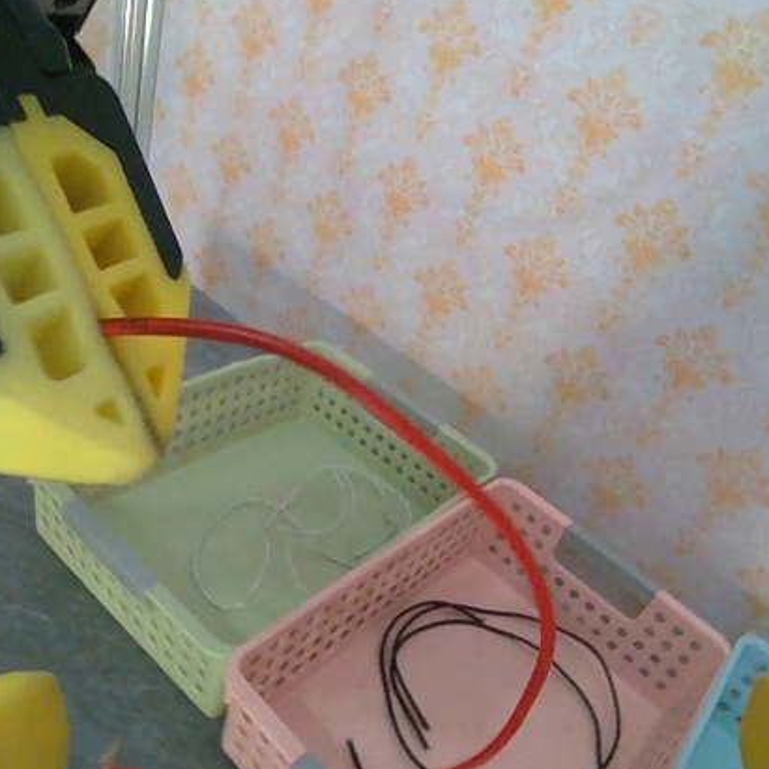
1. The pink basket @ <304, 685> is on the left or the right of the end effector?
left
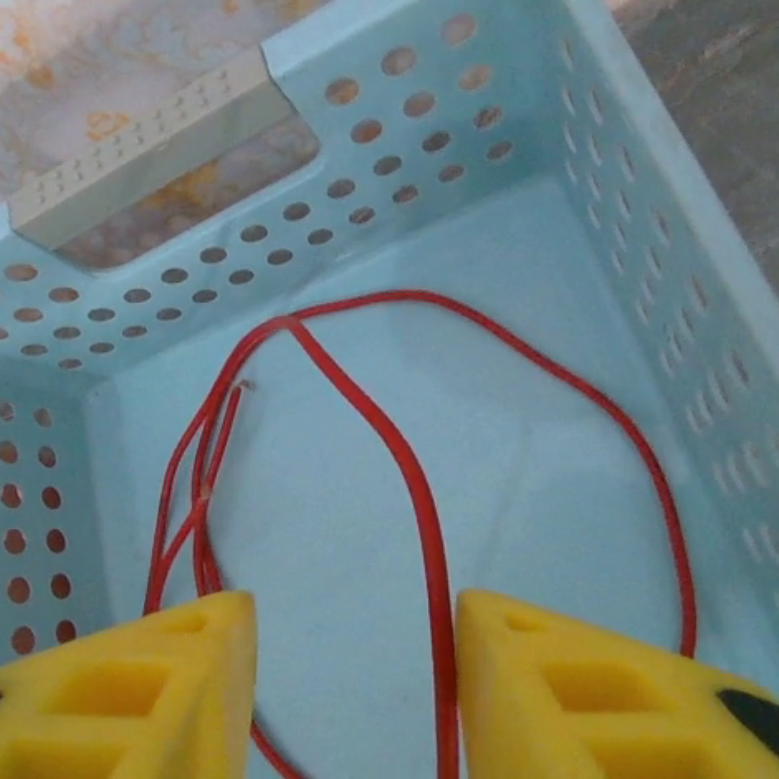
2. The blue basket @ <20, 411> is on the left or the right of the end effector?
left
